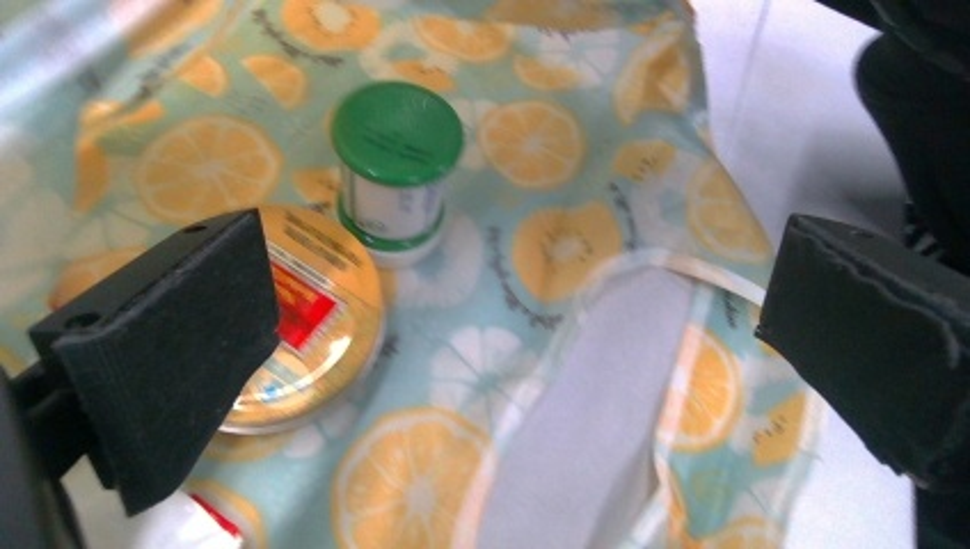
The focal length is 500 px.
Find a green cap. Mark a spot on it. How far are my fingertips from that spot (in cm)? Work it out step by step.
Where the fingertips would meet: pixel (506, 253), depth ≈ 10.8 cm
Green cap: pixel (394, 172), depth ≈ 14.7 cm
Ahead = object depth − fingertip depth = 14.7 − 10.8 = 3.9 cm
Right of the fingertips ≈ -3.1 cm
Down from the fingertips ≈ -2.5 cm
Straight-line distance = √(ahead² + right² + down²) = √(3.9² + (-3.1)² + (-2.5)²) = 5.6 cm
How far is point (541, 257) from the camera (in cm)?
20.4
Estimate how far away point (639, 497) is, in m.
0.170
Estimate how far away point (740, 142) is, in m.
0.272
